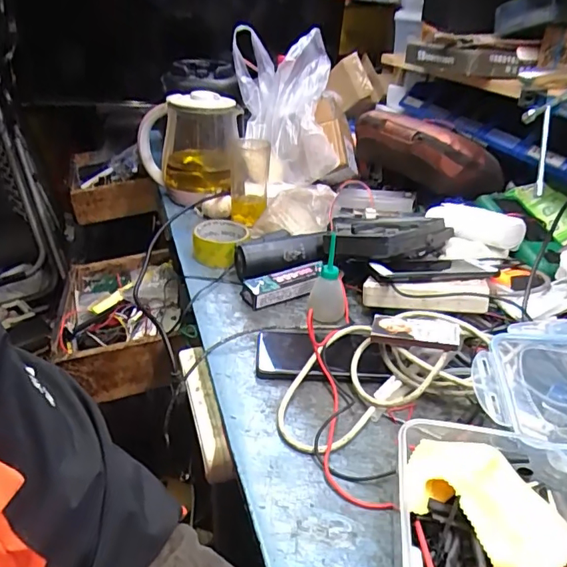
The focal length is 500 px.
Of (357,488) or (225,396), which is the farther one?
(225,396)

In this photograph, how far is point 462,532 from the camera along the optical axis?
13.52 inches

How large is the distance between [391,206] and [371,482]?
63.1 cm

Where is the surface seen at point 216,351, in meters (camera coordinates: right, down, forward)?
(-0.079, 0.081, 0.598)

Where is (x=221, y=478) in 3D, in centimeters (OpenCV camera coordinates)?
(-6.3, 19.8, 51.3)

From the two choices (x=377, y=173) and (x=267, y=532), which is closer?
(x=267, y=532)

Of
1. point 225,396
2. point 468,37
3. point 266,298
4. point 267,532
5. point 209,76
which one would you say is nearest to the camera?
point 267,532

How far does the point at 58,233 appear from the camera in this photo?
1949 mm

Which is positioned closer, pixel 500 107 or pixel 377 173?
pixel 500 107

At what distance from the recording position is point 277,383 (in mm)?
545

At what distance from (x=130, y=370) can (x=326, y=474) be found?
0.44m

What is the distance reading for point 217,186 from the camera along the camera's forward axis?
3.147 ft

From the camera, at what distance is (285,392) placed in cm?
52.7

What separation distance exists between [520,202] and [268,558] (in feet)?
2.46

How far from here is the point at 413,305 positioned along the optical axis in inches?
24.64

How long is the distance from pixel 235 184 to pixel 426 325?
538mm

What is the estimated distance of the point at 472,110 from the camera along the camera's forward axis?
962mm

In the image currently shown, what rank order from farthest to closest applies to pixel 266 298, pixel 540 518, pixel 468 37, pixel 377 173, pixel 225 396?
pixel 377 173 > pixel 468 37 > pixel 266 298 > pixel 225 396 > pixel 540 518

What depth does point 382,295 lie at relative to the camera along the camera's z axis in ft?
2.09

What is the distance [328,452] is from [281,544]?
0.325 ft

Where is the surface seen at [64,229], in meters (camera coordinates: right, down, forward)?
(-0.853, -0.209, 1.966)

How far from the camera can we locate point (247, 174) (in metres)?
0.94

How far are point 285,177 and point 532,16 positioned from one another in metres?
0.47
